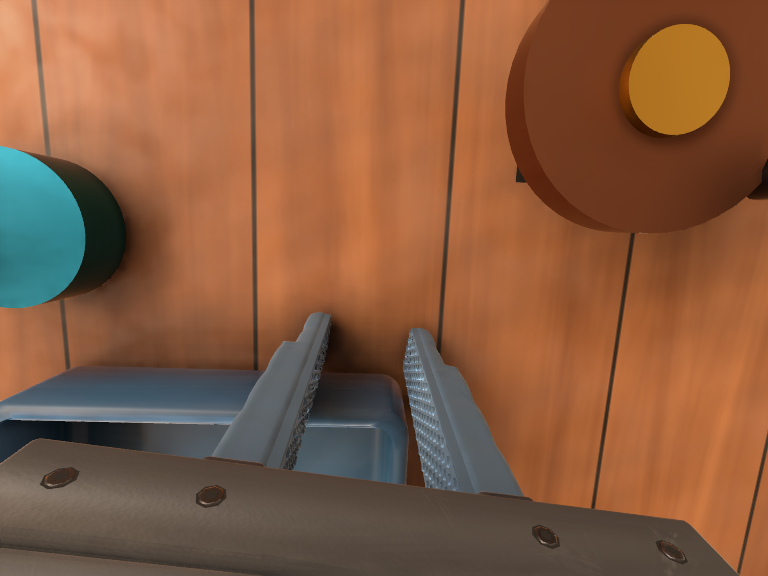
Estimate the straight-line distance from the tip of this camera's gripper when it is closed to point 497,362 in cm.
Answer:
7.3

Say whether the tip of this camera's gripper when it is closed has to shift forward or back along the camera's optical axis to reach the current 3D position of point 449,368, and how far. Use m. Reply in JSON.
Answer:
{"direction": "back", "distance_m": 0.047}

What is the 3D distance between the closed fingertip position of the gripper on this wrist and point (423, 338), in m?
0.034

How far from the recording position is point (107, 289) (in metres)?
0.198

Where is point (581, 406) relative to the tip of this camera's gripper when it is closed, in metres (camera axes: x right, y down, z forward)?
(0.122, 0.039, 0.012)

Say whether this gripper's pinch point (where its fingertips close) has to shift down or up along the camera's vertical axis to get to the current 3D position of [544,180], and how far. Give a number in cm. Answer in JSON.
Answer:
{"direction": "up", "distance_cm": 6.8}

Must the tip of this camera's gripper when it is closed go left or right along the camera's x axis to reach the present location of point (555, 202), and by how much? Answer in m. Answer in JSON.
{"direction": "right", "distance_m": 0.074}

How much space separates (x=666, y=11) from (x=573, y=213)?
2.75 inches

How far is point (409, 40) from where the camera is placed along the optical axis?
0.184 meters

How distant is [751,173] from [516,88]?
0.090 meters

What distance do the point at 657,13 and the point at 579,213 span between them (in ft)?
0.224

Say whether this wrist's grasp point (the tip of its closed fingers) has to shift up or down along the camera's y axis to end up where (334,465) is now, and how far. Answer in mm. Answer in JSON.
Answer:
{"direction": "down", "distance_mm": 69}

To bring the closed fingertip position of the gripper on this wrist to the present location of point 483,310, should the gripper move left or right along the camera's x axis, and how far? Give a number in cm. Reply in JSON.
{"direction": "right", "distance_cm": 6.3}

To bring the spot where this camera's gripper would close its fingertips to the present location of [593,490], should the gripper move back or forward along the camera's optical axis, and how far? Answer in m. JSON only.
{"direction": "forward", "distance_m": 0.021}

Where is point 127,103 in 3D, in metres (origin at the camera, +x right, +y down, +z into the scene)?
(-0.125, -0.090, 0.184)

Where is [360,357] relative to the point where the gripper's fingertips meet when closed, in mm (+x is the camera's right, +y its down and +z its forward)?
(-4, 9, 3)

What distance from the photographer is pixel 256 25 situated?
0.593 ft

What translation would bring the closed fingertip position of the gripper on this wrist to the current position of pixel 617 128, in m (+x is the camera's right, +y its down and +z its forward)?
(0.090, -0.084, -0.074)

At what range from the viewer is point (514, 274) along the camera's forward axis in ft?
0.670

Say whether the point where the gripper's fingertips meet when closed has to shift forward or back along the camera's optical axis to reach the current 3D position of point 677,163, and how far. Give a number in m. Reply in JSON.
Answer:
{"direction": "back", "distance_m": 0.072}
